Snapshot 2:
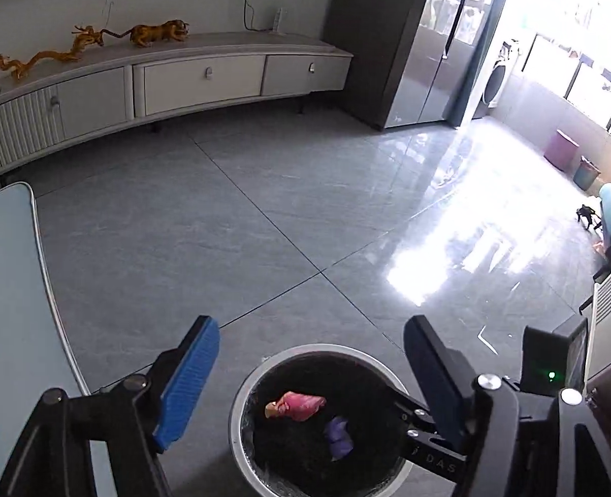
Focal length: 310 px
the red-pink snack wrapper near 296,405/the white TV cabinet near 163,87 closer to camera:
the red-pink snack wrapper
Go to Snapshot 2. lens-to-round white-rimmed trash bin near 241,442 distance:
312 millimetres
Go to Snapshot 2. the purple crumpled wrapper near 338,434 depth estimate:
362 millimetres
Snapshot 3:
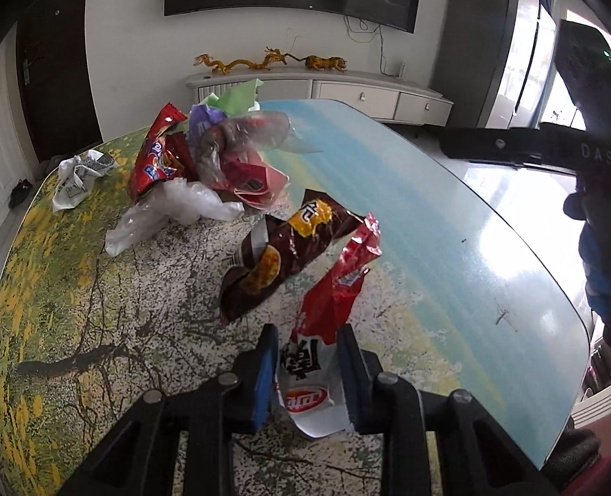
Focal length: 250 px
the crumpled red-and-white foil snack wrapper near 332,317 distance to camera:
108 millimetres
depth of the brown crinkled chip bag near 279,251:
132 millimetres
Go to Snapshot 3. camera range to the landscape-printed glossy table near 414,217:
208 millimetres
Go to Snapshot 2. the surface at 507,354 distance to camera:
773 millimetres
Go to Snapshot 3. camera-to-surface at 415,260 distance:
174 millimetres
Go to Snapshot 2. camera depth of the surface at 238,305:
743 millimetres
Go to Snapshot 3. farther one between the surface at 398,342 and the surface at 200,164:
the surface at 200,164
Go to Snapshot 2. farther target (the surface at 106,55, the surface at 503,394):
the surface at 106,55
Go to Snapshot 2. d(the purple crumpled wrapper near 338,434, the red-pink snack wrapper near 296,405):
96 millimetres
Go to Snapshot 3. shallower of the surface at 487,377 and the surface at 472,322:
the surface at 487,377
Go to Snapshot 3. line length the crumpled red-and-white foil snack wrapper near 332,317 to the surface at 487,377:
115 millimetres
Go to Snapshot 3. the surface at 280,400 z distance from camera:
100 millimetres
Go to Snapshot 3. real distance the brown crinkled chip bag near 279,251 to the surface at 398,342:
85 millimetres
